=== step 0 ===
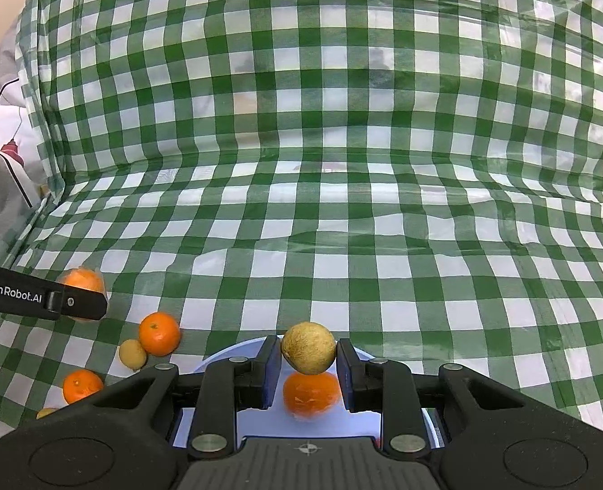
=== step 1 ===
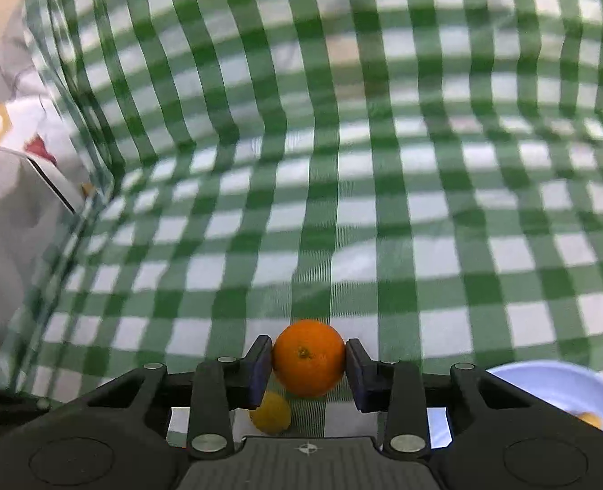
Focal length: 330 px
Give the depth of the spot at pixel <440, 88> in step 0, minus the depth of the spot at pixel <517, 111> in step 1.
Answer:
3.0 in.
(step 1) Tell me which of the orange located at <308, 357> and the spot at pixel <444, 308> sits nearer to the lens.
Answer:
The orange located at <308, 357>.
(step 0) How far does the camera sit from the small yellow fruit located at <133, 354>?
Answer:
Approx. 10.0 in.
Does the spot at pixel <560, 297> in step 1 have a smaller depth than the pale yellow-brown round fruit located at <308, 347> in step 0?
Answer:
No.
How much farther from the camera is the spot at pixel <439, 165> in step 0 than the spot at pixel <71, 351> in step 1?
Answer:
7.3 in.
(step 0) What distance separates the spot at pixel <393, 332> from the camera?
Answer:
Approx. 10.5 in.
